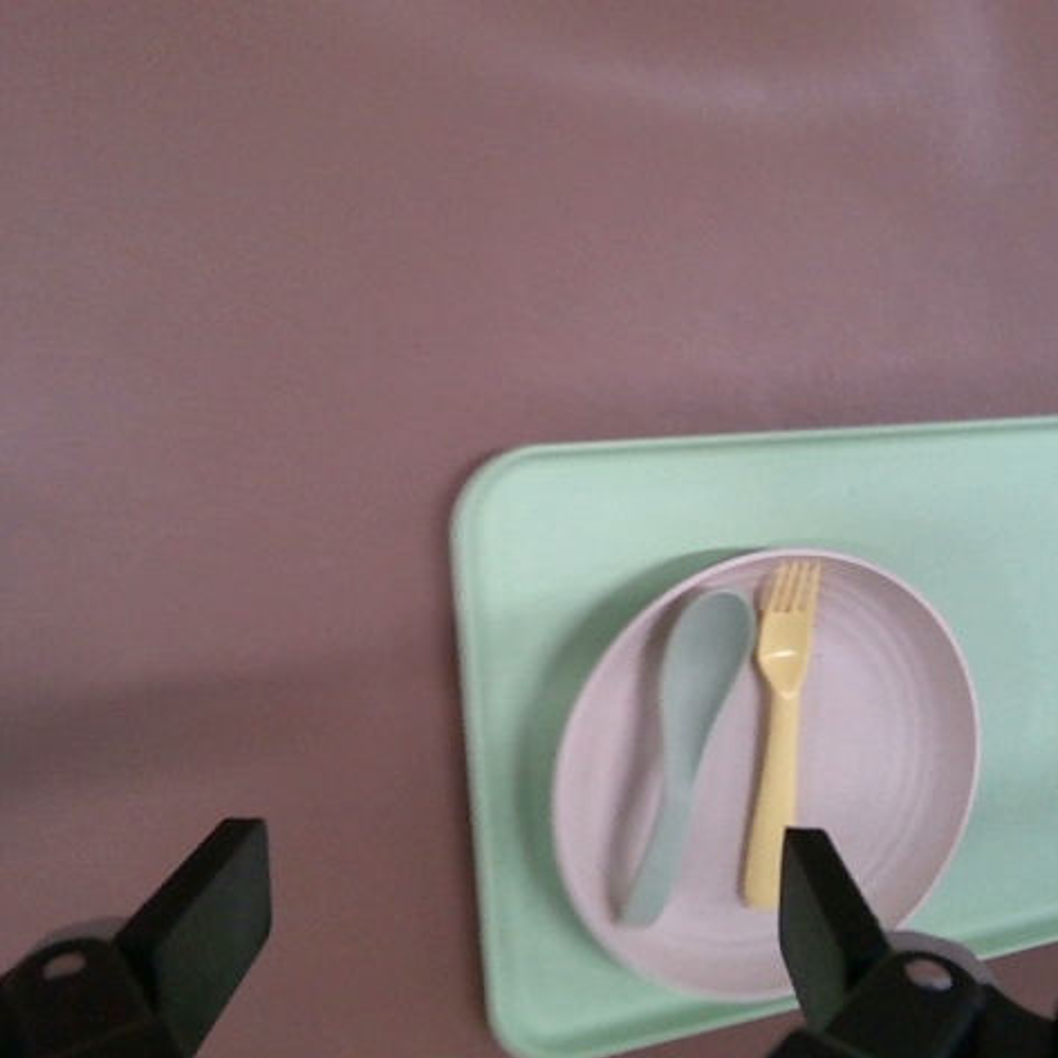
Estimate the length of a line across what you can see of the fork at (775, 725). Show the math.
Real size: about 15.0 cm
Endpoints: (756, 906), (793, 563)
Size in pixels = sqrt((793 - 756)^2 + (906 - 563)^2) = 345 px
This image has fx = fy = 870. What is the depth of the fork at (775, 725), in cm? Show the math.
Distance from the camera = focal length * real size / size in pixels = 870 * 15.0 / 345 = 37.8 cm
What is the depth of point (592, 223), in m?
0.334
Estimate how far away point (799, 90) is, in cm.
35.0
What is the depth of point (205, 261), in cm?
29.9
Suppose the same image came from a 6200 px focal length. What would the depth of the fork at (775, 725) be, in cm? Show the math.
Distance from the camera = focal length * real size / size in pixels = 6200 * 15.0 / 345 = 269.6 cm
